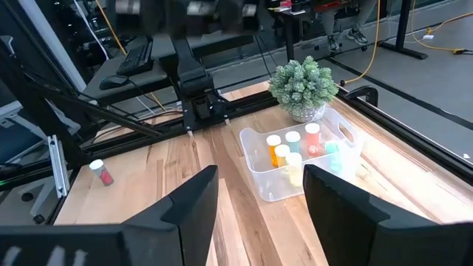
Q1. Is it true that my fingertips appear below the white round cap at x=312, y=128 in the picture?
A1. yes

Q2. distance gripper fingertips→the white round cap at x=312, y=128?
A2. around 37.8 cm

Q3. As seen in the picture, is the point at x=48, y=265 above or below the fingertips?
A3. below

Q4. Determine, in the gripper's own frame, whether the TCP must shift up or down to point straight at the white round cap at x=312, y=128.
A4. down

